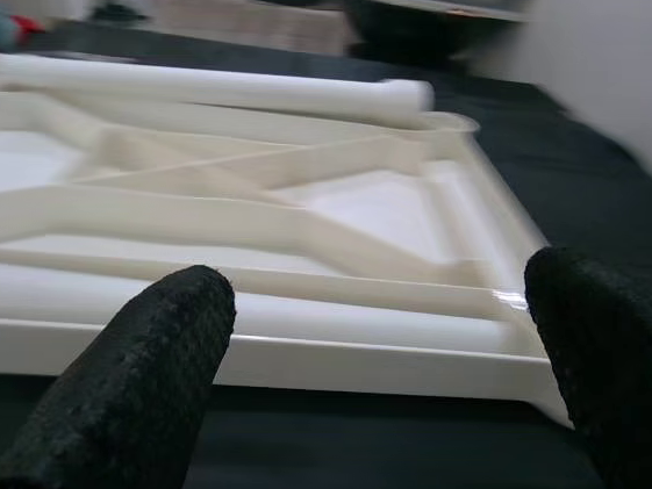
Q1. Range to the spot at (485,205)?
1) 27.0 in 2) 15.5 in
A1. 2)

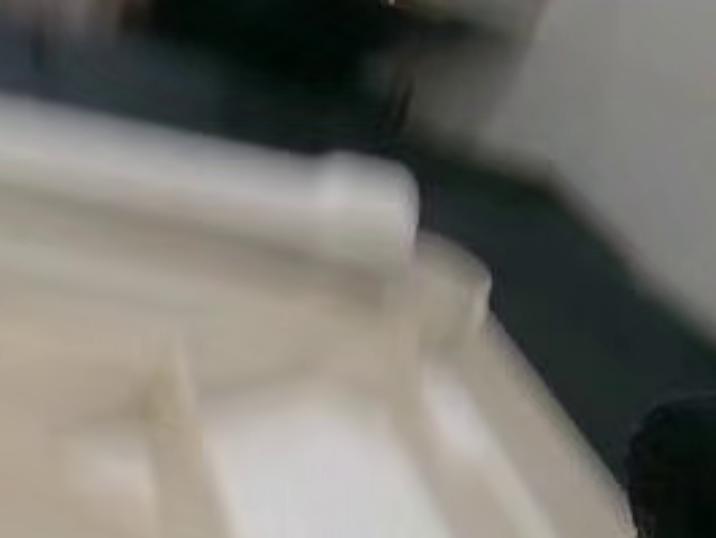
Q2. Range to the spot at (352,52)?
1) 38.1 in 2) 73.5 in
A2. 1)

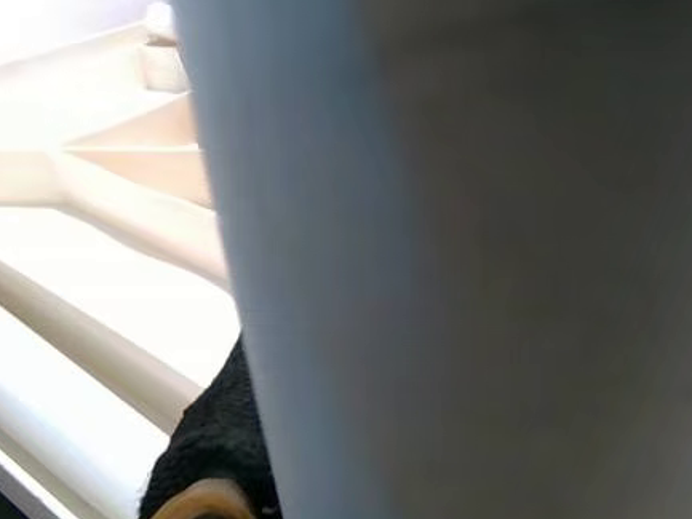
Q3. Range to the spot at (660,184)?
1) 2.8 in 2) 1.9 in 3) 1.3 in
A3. 2)

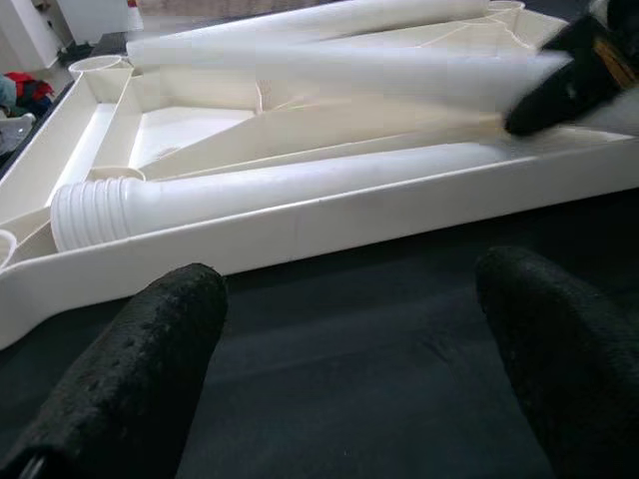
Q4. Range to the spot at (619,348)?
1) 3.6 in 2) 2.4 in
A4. 2)

